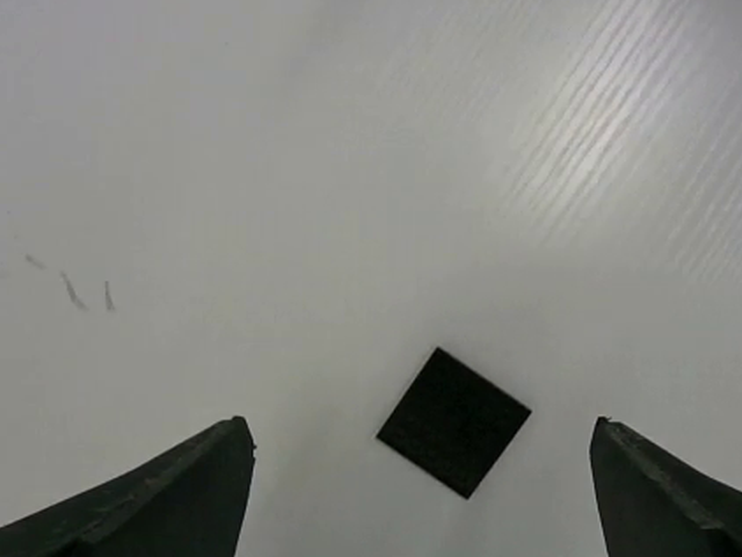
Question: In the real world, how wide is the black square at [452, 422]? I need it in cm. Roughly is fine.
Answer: 5 cm

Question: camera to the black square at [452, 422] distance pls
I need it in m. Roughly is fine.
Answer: 0.29 m

